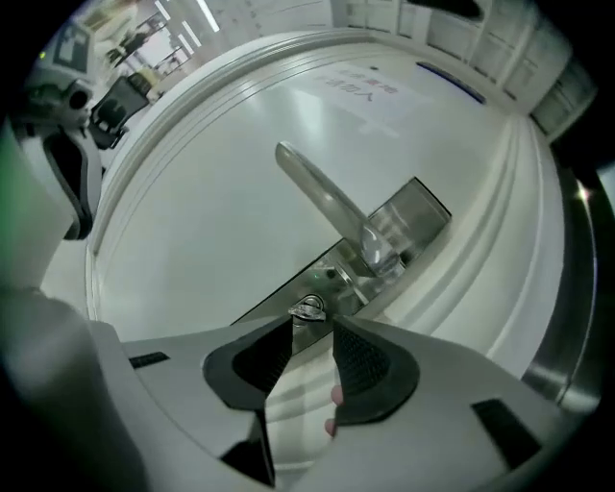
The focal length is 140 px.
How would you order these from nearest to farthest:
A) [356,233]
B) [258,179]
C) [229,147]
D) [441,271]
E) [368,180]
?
[356,233] → [441,271] → [368,180] → [258,179] → [229,147]

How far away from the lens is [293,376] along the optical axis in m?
0.118

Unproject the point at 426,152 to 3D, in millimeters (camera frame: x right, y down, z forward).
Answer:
(177, -139, 162)

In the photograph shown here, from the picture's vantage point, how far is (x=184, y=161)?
243mm

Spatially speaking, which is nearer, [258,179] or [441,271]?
[441,271]

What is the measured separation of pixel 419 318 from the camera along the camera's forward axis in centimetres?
10.0

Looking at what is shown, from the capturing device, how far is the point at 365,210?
0.159 m

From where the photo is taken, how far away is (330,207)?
0.098 m

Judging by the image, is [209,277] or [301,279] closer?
[301,279]

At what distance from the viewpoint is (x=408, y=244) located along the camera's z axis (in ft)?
0.453

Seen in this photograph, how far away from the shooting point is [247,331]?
3.02 inches

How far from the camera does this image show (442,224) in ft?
0.445

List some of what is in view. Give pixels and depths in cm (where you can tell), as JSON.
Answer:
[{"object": "lever handle", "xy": [322, 202], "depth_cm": 10.1}, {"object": "key", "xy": [308, 308]}, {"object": "lock plate", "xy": [423, 213], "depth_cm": 14.2}]

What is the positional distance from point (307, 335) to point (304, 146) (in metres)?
0.245

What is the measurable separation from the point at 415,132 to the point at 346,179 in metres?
0.165

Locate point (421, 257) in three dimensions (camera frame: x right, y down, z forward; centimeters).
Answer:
(12.4, 1.4, 13.6)

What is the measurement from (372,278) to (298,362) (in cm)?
11.5

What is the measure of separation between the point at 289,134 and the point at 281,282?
0.227 meters
